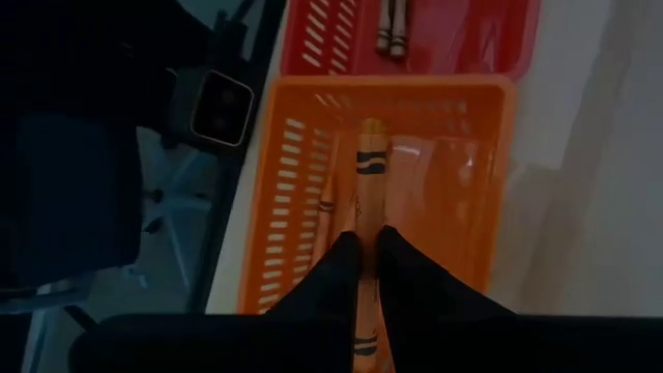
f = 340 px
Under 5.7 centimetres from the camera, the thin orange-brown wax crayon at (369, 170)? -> No
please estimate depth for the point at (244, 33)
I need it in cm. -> 23.9 centimetres.
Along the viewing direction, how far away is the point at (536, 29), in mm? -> Roughly 167 millimetres.
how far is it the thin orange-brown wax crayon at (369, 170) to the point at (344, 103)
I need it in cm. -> roughly 8.4 centimetres
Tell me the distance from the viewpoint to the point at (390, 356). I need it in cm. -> About 18.7 centimetres.
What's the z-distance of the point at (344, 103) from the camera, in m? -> Estimated at 0.173 metres.
